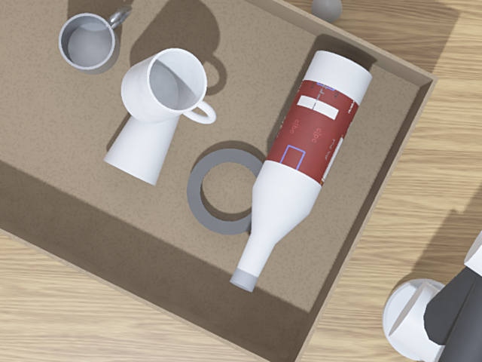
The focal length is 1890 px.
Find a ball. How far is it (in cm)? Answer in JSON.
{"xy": [327, 10], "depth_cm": 240.2}
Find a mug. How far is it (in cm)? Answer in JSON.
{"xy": [166, 88], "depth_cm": 237.4}
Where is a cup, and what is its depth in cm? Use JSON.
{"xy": [142, 148], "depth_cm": 236.8}
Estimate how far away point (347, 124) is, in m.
2.303
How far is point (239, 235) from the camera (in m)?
2.436
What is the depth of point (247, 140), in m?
2.437
